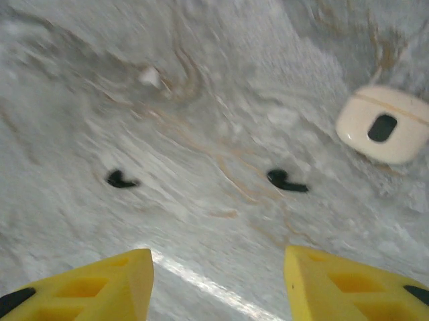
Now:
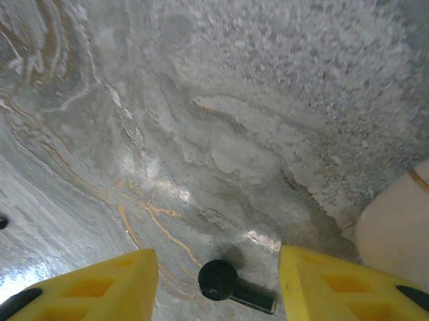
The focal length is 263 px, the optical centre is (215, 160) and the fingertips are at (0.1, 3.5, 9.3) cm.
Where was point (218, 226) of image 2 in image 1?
[273, 152]
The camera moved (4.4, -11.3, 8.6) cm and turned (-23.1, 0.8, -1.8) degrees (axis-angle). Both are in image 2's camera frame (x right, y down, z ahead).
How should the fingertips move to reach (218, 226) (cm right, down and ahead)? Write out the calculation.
Same point in image 1: (273, 152)
Lens distortion: small
Without the rotation = (273, 152) rotated by (23.1, -0.8, 1.8) degrees = (277, 41)
Parallax in y = 41 - 226 = -185 px
Pixels from centre = 41 - 160 = -119 px
Depth = (focal length * move down - pixels from centre * move ahead) / parallax = (263 * (-11.3) - (-119) * 8.6) / (-185) = (-2971.9 - (-1023.4)) / (-185) = -1948.5 / (-185) = 10.5 cm
Right of the camera = (x - centre x) * depth / focal length = (218 - 215) * 10.5 / 263 = 0.1 cm
Down from the camera = (y - centre y) * depth / focal length = (226 - 160) * 10.5 / 263 = 2.6 cm
From the fingertips = (right, down, depth) - fingertips = (0.1, 2.6, 10.5) - (0.1, 3.5, 9.3) = (0.0, -0.9, 1.2) cm
Between the fingers? maybe
